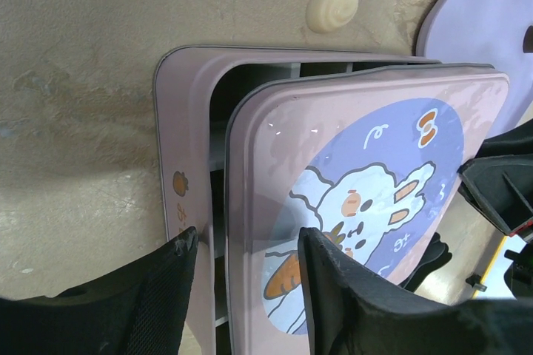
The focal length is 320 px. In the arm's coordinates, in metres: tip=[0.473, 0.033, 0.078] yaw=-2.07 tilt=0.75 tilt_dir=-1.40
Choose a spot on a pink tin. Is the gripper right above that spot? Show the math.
Pink tin: at (357, 127)
Going straight down, the gripper lands at: (255, 234)
Offset right in the picture ≈ 0.046 m
Offset up in the picture ≈ 0.048 m
Picture right, in the arm's axes = (cos(yaw), sin(yaw)) = (cos(-2.07), sin(-2.07)) = (-0.479, -0.878)
Picture up, in the arm's axes = (-sin(yaw), cos(yaw)) = (0.878, -0.479)
Move = offset right × picture right + offset up × picture up = 0.046 × (-0.479, -0.878) + 0.048 × (0.878, -0.479) = (0.020, -0.063) m
Goal = tip + move = (0.473, 0.033) + (0.020, -0.063) = (0.493, -0.030) m
Length of the move = √(0.020² + (-0.063)²) = 0.066 m
Lined up (within 0.02 m)? 0.066 ≥ 0.02, so no
